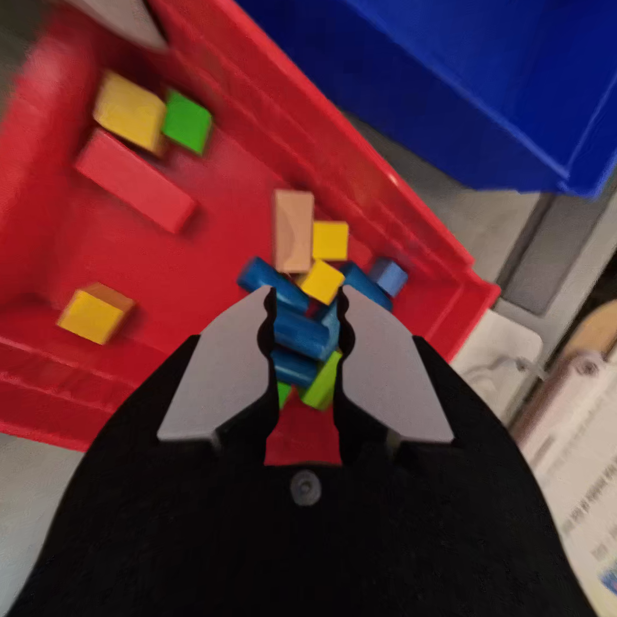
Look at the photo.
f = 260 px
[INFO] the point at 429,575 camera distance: 4cm
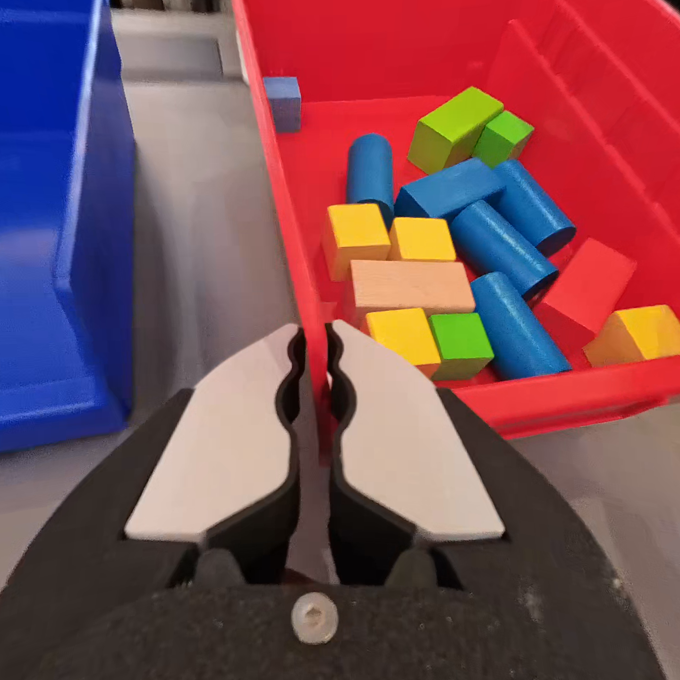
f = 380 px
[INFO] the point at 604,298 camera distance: 20cm
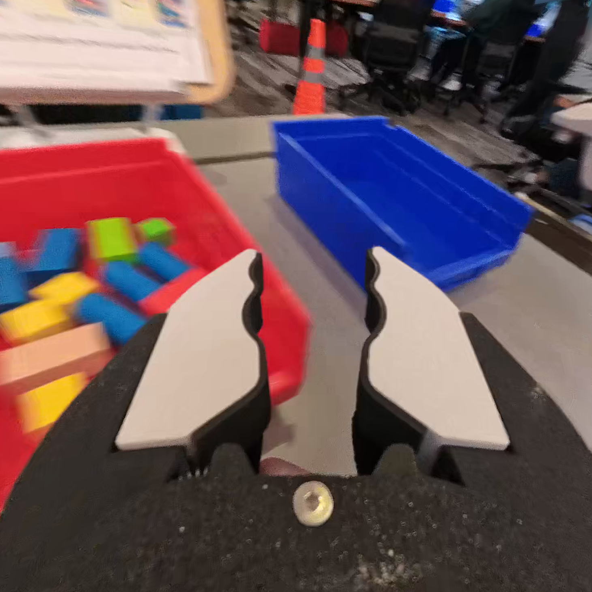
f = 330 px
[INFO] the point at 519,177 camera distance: 179cm
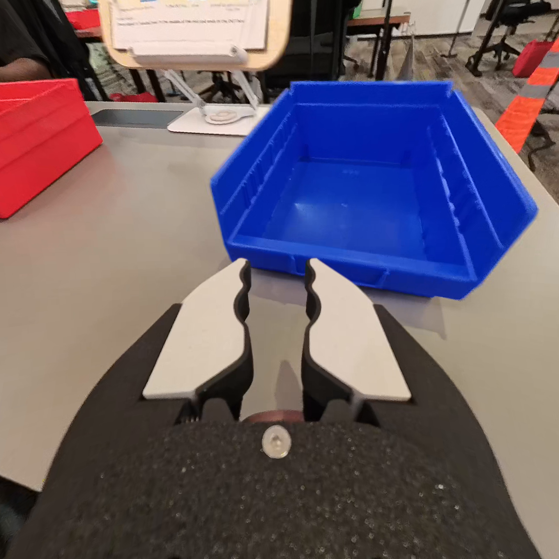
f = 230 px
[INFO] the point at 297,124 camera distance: 37cm
